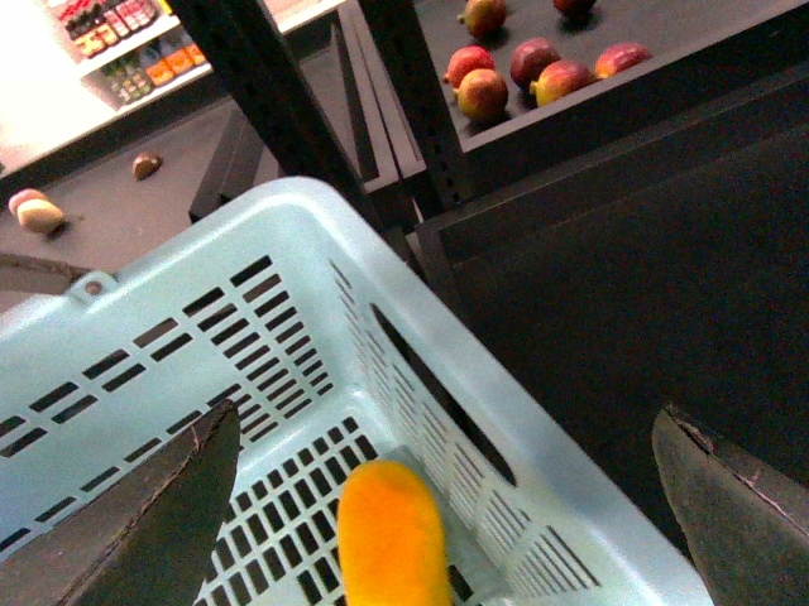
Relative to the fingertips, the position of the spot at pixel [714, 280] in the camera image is higher.
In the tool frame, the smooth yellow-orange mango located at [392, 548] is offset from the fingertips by 0.6 inches to the left, 7.7 inches down and 4.1 inches forward.
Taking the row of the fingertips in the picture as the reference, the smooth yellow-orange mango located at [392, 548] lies below it.
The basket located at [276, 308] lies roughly 9.1 inches from the fingertips.
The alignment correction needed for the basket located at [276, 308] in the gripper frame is 3.5 inches to the left and 3.4 inches down.
